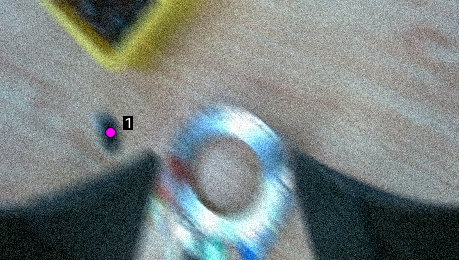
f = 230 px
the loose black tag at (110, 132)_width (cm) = 2.8
